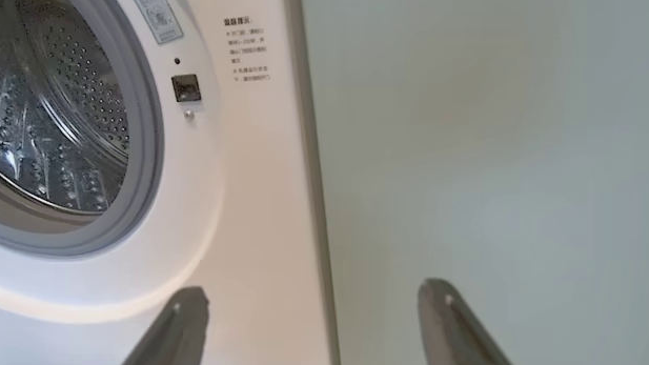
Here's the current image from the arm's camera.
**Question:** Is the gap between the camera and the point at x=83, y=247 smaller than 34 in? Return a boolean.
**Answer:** true

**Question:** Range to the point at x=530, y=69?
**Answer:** 371 mm

